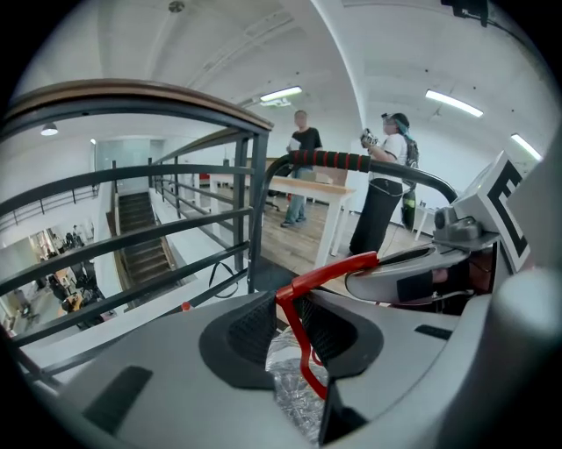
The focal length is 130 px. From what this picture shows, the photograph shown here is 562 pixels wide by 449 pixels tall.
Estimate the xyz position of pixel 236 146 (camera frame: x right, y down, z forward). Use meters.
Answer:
(-0.257, -0.420, 0.623)

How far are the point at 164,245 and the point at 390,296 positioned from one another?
432.9cm

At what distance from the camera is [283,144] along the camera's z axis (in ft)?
13.946

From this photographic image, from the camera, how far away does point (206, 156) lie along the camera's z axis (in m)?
4.465

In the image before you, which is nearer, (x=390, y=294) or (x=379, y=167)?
(x=390, y=294)

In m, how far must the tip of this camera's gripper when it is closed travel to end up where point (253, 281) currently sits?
0.376

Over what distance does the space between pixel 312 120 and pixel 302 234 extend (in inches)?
152.11

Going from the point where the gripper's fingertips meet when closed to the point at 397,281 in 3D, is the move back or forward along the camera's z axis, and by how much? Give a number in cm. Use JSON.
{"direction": "back", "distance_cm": 2.7}

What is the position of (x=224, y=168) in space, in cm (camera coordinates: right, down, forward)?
(-22.1, -20.8, 43.7)

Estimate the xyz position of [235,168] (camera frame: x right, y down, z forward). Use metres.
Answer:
(-0.191, -0.222, 0.475)

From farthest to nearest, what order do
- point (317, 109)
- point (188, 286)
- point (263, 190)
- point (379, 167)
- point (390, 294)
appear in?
point (317, 109)
point (188, 286)
point (263, 190)
point (379, 167)
point (390, 294)

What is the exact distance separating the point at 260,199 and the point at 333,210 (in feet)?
1.303

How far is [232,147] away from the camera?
496.7 centimetres

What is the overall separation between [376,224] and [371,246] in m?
0.241

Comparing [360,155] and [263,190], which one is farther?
[263,190]

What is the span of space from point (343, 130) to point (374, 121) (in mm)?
899

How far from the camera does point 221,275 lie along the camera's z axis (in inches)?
32.87

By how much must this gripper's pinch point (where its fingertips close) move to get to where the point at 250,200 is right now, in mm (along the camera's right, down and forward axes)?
(-172, -176, 507)

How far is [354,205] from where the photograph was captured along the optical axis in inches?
146.29

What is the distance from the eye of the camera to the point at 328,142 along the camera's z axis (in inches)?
139.07

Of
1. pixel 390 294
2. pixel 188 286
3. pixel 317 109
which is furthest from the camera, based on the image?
pixel 317 109

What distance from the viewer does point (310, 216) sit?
110.61 inches

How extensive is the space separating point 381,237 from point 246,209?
4.286ft

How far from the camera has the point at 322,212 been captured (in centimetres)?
324.7

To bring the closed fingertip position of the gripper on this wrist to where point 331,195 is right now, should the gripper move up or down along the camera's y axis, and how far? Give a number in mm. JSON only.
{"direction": "up", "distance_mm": 197}

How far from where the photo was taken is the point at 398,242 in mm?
2015

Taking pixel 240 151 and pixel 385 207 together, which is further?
pixel 385 207
